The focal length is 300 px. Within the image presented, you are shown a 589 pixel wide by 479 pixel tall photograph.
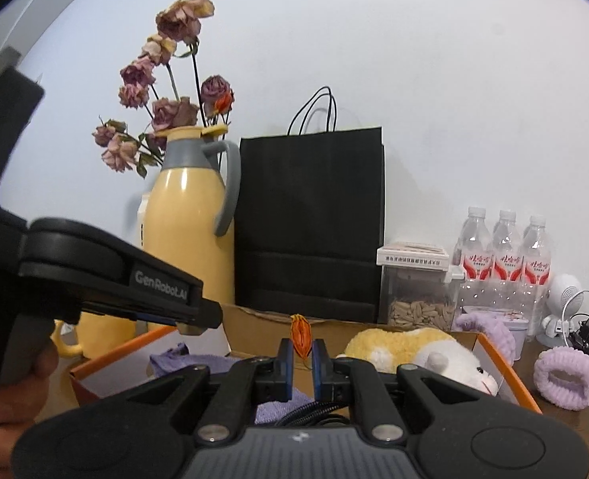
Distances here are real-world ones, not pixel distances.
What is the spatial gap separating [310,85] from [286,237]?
33.4 centimetres

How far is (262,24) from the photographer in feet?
1.944

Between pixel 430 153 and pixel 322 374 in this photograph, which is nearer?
pixel 322 374

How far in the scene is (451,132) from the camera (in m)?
0.472

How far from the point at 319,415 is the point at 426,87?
57.1 cm

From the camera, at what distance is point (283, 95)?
1.916 ft

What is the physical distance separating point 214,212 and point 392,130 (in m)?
0.360

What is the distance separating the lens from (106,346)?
1.034 feet

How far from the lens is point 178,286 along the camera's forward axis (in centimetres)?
11.0

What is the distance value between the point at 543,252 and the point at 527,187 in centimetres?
12.6

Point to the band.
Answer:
(563, 375)

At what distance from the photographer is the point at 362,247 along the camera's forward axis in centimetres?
42.7

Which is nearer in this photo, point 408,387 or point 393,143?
point 408,387

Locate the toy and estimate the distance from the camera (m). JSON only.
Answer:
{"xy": [412, 346], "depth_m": 0.213}

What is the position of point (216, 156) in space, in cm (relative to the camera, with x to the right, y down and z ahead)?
(-11.5, -12.6, 42.0)

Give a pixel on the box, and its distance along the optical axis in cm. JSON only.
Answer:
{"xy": [262, 326], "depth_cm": 35.1}

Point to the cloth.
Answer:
[205,362]

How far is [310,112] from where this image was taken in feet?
1.857

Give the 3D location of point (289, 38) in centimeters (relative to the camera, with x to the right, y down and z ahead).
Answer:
(-1.4, -47.0, 57.1)

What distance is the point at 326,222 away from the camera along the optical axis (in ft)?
1.489

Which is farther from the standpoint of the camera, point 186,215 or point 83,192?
point 83,192
